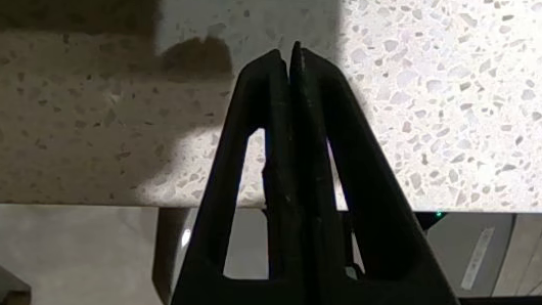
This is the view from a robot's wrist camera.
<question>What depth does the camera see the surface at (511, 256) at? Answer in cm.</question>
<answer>148.0cm</answer>
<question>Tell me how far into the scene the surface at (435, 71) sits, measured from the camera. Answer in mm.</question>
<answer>205mm</answer>
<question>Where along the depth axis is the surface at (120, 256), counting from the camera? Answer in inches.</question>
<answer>53.0in</answer>
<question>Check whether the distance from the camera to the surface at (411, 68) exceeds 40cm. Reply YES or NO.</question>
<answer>NO</answer>
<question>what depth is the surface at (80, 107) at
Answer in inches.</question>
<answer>7.4in</answer>
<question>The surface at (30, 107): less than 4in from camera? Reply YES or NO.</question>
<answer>NO</answer>
